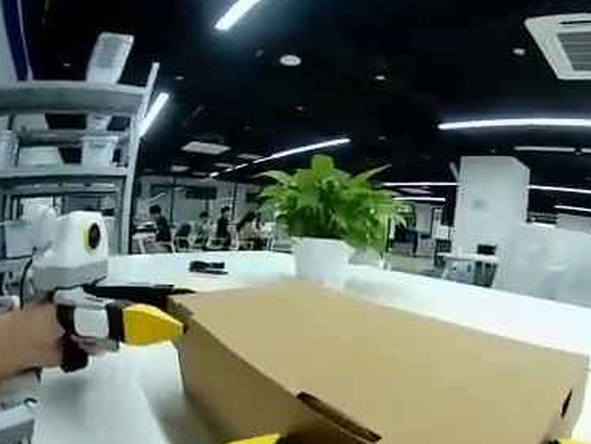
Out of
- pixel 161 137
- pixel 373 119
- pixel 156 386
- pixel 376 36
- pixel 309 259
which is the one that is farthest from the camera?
pixel 161 137

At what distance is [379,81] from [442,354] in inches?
150.65

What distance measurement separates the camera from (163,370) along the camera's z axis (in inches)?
13.07

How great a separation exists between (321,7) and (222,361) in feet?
9.517

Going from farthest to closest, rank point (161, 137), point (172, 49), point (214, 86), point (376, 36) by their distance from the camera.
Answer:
1. point (161, 137)
2. point (214, 86)
3. point (172, 49)
4. point (376, 36)

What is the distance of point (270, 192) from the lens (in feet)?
3.040

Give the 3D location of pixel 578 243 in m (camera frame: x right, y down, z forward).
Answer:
(0.924, 0.031, 0.836)

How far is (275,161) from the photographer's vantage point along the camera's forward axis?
600.0 cm

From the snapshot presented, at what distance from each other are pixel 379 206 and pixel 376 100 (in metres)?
3.595

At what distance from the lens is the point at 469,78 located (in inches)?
114.49

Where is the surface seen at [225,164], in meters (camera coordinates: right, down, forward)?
(-1.307, -1.049, 6.049)

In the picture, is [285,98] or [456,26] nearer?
[456,26]

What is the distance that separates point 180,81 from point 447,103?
3.287m

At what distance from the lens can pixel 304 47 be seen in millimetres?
3071

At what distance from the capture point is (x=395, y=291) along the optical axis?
86.7cm

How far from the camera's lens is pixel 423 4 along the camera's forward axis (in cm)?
207.9

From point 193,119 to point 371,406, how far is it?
563.2 centimetres

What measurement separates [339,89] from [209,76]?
5.226 feet

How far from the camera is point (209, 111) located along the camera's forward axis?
4886mm

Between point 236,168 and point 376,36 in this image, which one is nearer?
point 376,36

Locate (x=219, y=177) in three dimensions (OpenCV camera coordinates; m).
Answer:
(-1.430, -0.832, 6.113)

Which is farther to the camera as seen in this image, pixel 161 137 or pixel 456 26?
pixel 161 137

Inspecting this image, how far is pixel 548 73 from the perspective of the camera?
228.7 centimetres
